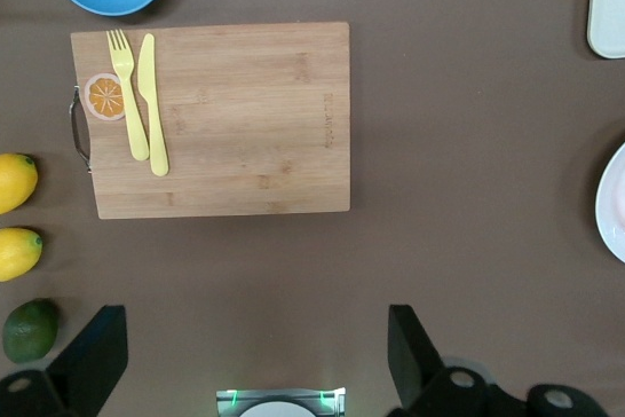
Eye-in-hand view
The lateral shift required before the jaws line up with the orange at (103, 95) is 21 centimetres to the left.
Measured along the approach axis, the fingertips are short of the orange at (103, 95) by 38 centimetres.
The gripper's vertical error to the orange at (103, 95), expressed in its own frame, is 9 centimetres up.
